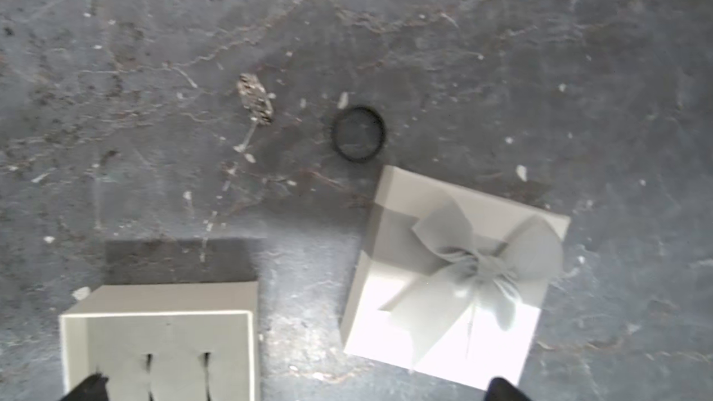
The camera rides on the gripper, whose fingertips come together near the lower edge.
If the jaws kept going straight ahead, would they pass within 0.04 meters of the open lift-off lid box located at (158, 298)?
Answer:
No
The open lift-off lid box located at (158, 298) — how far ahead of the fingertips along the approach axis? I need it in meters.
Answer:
Still 0.063 meters.
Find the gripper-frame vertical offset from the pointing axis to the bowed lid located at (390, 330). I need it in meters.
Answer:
For the arm to point straight at the bowed lid located at (390, 330), its up/down shift in the gripper's frame is 0.034 meters down.
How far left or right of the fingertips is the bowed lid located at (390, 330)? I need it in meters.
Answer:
Estimate: 0.035 meters to the right.
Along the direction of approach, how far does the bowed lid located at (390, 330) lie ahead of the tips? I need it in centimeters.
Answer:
Something like 5.0 centimeters.
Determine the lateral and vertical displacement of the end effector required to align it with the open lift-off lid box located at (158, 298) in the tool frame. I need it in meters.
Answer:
You'd move 0.064 meters to the left and 0.031 meters down.
